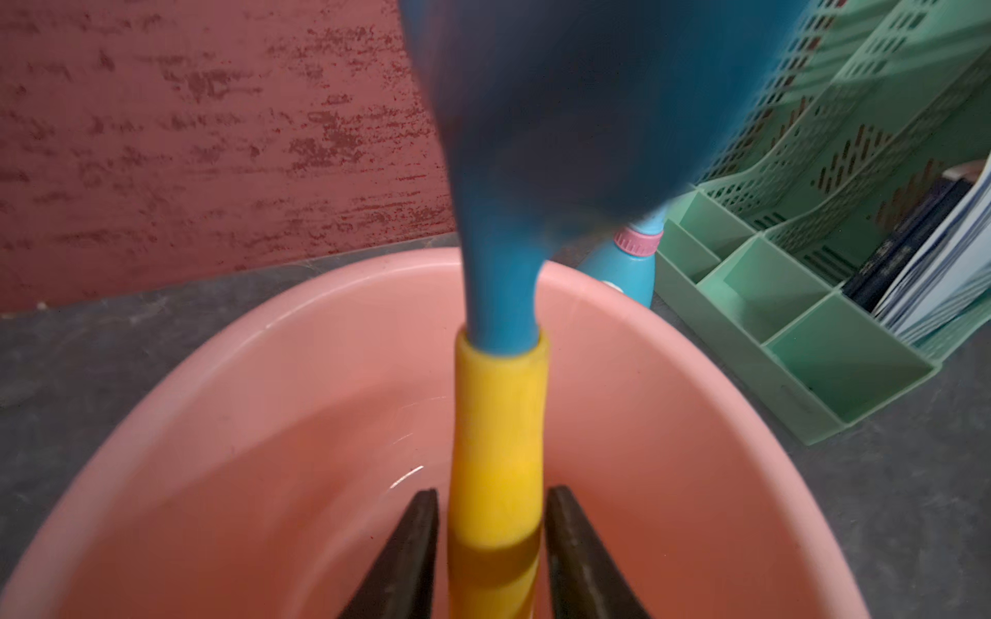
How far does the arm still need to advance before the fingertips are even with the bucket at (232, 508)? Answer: 0.8 inches
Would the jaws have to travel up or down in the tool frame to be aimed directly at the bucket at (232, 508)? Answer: down
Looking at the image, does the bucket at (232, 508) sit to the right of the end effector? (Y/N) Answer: N
